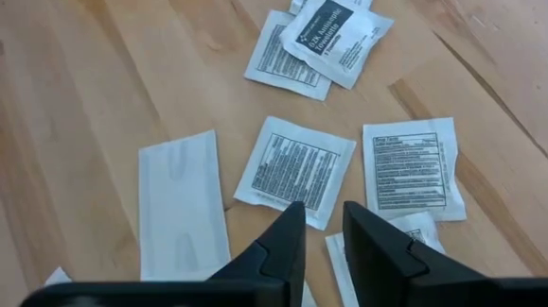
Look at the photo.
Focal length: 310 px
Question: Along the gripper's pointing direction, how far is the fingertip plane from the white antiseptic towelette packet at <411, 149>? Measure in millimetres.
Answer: 66 millimetres

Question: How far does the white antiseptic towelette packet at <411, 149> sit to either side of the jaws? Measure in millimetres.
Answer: 49 millimetres to the right

